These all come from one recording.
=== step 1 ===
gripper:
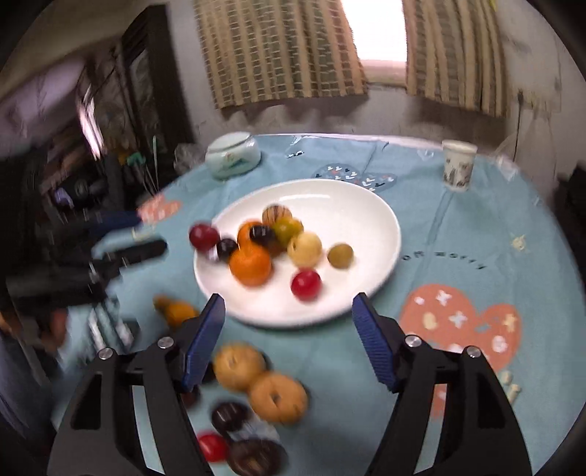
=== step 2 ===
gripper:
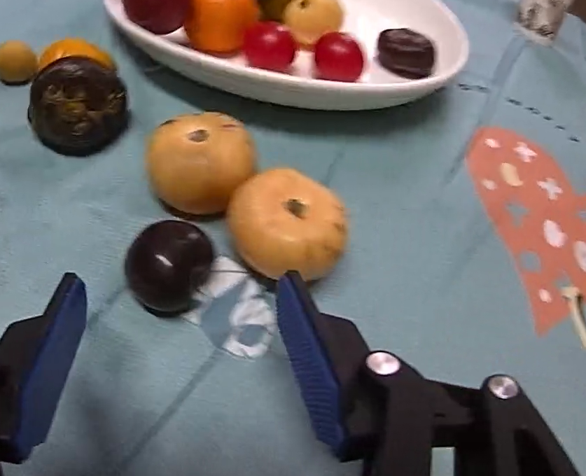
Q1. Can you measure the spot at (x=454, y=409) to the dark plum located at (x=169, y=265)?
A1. Around 9.8 centimeters.

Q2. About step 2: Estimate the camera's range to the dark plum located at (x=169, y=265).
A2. Around 13.8 centimeters.

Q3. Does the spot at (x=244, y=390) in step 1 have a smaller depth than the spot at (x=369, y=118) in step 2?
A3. Yes.

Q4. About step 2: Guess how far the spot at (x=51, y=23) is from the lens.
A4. Around 23.6 centimeters.

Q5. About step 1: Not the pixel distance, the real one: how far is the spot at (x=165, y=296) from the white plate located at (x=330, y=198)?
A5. Around 28.0 centimeters.

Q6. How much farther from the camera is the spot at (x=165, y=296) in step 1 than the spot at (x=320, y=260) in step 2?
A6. 11.3 centimeters.

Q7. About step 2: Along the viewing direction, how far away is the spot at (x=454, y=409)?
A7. Around 8.1 centimeters.

